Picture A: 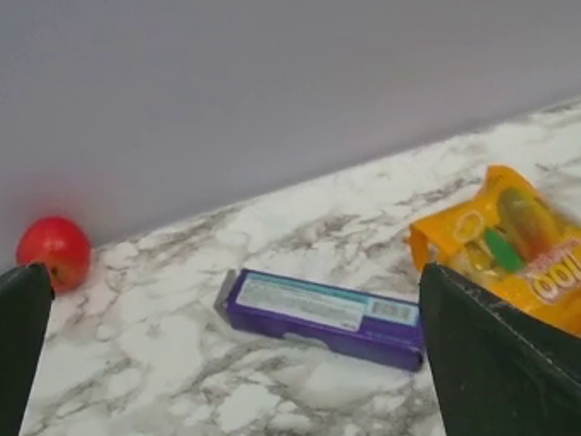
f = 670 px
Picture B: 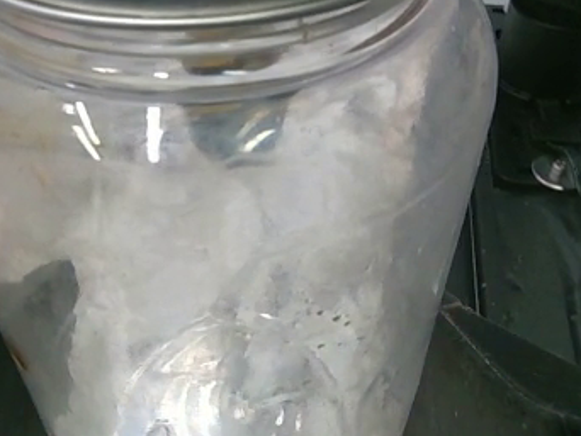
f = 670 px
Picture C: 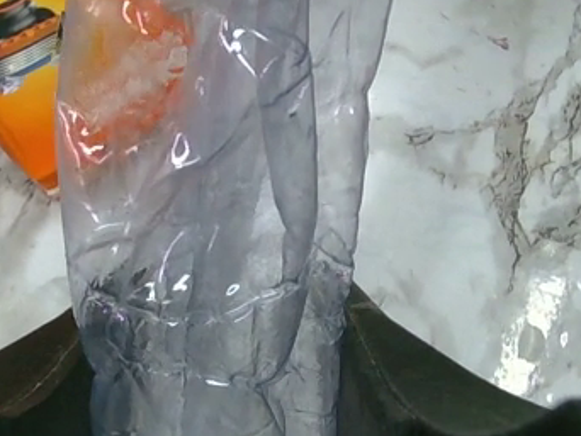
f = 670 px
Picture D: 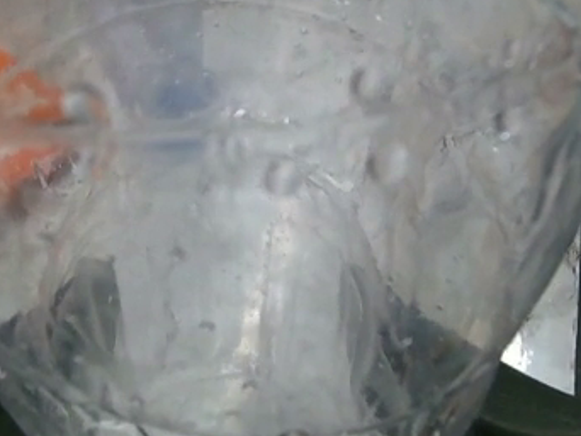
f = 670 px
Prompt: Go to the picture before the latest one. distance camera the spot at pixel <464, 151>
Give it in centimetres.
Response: 31.1

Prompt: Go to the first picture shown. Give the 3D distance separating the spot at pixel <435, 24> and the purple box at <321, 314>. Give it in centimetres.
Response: 31.6

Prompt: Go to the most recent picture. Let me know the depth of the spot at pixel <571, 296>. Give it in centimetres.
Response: 26.1

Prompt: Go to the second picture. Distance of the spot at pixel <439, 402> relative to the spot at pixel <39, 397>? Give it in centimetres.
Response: 6.2

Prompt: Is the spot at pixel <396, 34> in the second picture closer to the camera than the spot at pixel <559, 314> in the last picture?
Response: Yes.

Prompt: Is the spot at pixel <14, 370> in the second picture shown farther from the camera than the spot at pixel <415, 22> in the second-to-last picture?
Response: No.

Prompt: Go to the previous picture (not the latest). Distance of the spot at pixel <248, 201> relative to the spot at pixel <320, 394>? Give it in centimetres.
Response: 3.6

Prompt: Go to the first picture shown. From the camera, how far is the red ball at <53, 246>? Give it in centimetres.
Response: 68.9

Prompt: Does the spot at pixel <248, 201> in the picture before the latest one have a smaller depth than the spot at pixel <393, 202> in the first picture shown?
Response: Yes.

